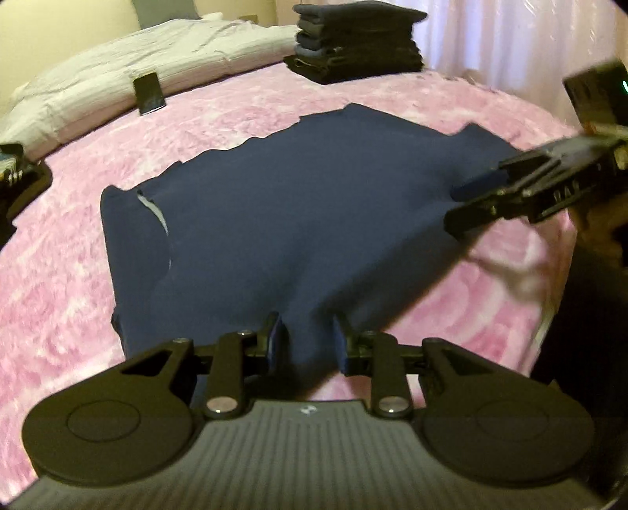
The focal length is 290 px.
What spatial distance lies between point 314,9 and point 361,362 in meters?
0.761

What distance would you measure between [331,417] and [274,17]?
2405mm

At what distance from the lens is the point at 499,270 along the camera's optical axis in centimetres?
18.4

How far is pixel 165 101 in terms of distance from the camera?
63.3cm

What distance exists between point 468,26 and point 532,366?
136.7 centimetres

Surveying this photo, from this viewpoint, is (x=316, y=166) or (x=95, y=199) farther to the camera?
(x=95, y=199)

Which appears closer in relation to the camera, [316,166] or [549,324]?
[549,324]

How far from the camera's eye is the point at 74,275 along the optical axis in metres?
0.220

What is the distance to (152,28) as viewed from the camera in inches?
38.53

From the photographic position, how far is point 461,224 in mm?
179

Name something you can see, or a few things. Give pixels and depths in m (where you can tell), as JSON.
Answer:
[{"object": "navy shirt", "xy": [294, 219], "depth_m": 0.205}, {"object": "pink blanket", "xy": [235, 113], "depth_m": 0.489}, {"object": "dark phone", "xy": [149, 94], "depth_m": 0.595}, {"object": "grey duvet", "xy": [117, 66]}]

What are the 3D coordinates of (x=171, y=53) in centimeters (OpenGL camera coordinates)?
(-53.1, 76.5, -85.7)

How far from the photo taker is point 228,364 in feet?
0.261

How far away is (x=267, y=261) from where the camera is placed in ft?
0.584

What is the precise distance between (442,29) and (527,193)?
1.325m

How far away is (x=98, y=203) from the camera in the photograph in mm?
311

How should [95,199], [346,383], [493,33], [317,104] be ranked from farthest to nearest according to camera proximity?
[493,33] → [317,104] → [95,199] → [346,383]

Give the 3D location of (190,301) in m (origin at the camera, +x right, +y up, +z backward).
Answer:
(-0.071, -0.031, -0.164)
